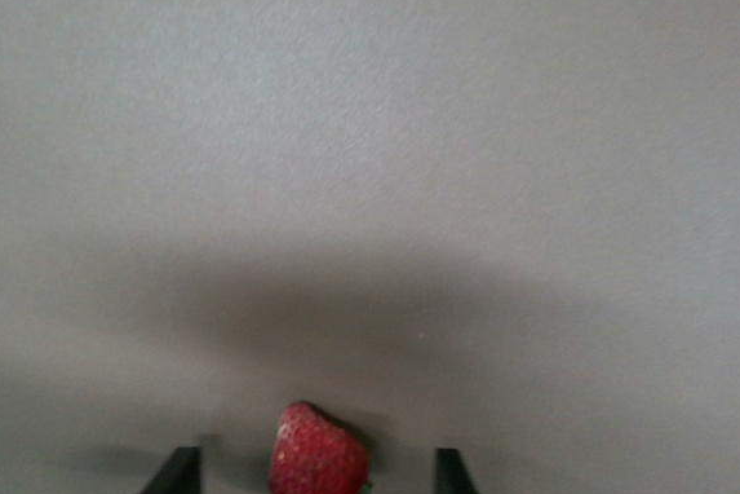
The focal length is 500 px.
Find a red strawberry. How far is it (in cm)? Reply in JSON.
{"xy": [320, 486], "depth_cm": 14.4}
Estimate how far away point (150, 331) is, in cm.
15.6
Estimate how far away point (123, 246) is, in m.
0.15
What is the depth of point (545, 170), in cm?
15.2
